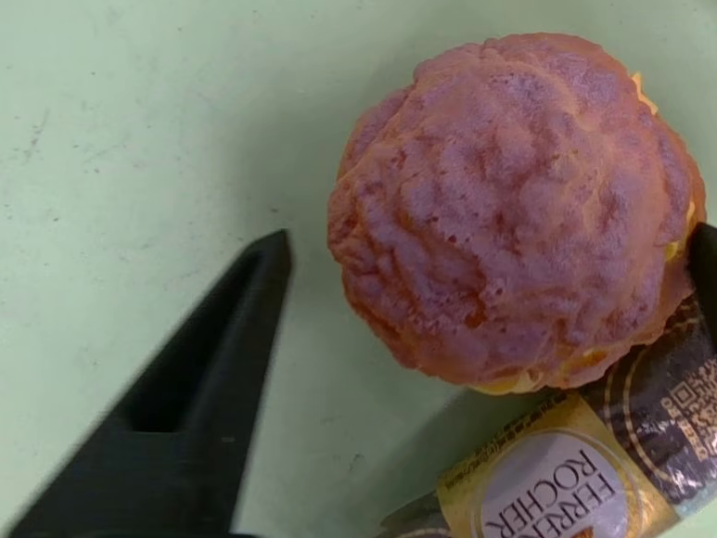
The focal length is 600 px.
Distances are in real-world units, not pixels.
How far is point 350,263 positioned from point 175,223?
0.201 ft

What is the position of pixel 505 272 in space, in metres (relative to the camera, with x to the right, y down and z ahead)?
(0.023, 0.000, 0.092)

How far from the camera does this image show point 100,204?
0.500ft

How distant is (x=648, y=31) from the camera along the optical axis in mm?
136

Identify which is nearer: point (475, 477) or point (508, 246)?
point (508, 246)

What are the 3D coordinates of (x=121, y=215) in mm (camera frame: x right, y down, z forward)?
(-56, -13, 153)

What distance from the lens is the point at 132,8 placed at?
14.4cm

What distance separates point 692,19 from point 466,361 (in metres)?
0.103

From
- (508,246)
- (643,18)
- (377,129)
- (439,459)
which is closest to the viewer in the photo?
(508,246)

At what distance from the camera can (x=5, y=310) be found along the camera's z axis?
15.9cm

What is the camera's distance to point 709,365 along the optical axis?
0.122 metres

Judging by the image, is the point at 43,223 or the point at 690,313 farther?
the point at 43,223

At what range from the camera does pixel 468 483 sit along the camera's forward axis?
136mm

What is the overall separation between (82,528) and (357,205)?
61 mm

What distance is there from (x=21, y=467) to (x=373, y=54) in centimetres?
13.8

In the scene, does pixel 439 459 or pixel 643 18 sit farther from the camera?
pixel 439 459

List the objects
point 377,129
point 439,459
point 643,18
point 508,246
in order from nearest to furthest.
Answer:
point 508,246
point 377,129
point 643,18
point 439,459

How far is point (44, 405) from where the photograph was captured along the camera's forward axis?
0.535 ft

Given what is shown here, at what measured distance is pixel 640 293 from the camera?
96 millimetres

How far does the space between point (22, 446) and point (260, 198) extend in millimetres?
90

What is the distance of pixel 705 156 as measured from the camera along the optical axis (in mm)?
140

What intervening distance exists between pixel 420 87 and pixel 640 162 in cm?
3.9

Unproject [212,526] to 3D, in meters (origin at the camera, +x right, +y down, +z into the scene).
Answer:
(-0.017, 0.031, 0.075)
